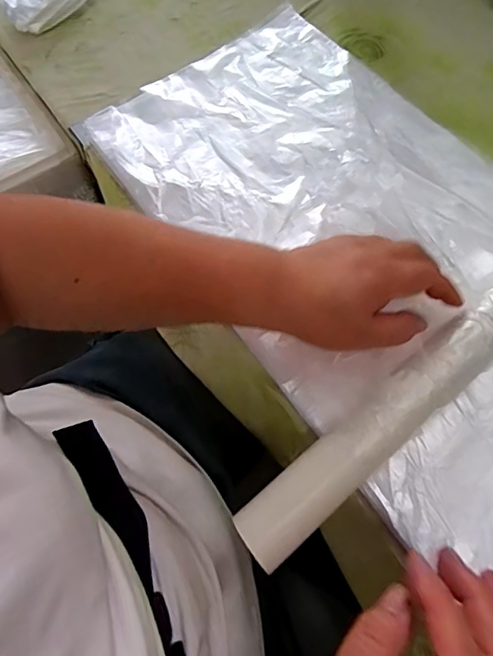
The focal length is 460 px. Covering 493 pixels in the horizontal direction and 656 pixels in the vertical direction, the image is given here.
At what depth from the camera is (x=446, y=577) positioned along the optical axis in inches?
11.29

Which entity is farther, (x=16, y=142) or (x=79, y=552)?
(x=16, y=142)

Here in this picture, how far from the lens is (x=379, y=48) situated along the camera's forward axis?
0.509m

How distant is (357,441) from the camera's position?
34.2 centimetres

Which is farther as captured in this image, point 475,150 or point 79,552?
point 475,150

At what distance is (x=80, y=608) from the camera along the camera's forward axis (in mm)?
246

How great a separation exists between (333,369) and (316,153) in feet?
0.724

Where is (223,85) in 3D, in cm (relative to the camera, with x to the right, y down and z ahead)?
(-2.7, -28.4, 48.1)

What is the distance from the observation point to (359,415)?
0.350 metres

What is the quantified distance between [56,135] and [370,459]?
0.533 m

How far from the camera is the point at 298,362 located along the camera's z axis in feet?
1.266

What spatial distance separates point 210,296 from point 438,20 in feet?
1.629

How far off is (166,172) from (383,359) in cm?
27.5

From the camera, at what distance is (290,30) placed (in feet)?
1.651

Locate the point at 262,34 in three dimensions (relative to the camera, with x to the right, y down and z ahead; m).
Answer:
(0.020, -0.366, 0.499)

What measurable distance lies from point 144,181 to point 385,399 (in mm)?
298

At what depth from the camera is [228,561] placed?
410mm

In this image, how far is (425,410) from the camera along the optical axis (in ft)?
1.136

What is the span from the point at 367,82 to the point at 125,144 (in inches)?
11.23

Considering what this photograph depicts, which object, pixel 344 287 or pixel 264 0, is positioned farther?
pixel 264 0

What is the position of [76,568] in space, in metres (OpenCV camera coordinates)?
(-0.079, 0.107, 0.252)

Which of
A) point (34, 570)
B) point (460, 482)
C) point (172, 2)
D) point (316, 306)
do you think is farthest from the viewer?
point (172, 2)

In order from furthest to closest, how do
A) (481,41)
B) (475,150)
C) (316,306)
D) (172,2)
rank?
1. (172,2)
2. (481,41)
3. (475,150)
4. (316,306)
